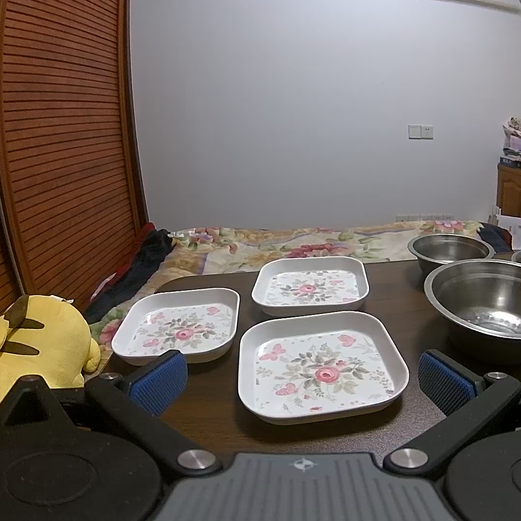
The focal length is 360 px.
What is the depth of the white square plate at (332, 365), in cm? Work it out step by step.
Real size ≈ 14.5 cm
Edge pixels: (238, 377), (401, 357)
Apparent size = √((401 − 238)² + (377 − 357)²) = 164 px
Distance = focal length × real size / apparent size = 360 × 14.5 / 164 = 31.8 cm
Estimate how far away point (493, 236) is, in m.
1.349
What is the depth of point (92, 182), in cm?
96.1
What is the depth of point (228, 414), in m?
0.275
